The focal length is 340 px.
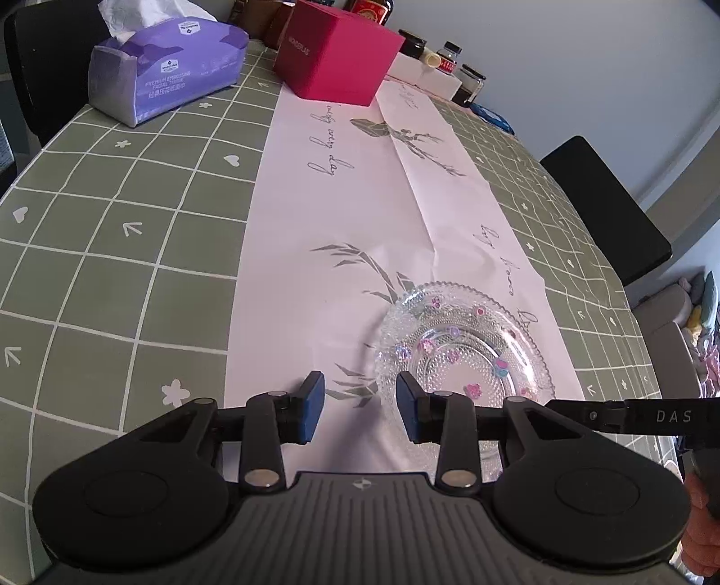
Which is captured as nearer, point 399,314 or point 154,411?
point 154,411

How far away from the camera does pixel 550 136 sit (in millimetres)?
821

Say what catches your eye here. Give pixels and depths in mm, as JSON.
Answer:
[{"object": "white runner", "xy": [342, 216], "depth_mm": 252}, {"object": "green checked tablecloth", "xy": [113, 234], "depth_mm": 162}]

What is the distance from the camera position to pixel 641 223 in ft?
1.546

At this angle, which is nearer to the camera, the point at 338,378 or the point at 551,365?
the point at 338,378

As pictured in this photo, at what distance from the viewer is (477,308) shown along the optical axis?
25.6 cm

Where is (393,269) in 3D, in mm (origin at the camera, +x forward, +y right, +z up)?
(241, 24, 22)

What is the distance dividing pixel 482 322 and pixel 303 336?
14.2 cm

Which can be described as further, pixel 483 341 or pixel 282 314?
pixel 483 341

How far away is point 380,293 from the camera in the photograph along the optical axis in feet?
0.732

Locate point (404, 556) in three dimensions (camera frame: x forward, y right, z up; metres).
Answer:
(0.041, 0.007, -0.040)

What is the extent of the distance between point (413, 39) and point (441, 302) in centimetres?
63.4

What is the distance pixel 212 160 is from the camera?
9.11 inches

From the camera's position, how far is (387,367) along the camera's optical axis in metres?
0.192

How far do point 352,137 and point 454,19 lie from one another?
1.834 ft

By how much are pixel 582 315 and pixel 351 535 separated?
1.317 feet

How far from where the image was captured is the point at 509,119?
0.781 metres

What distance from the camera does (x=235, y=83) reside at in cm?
31.0
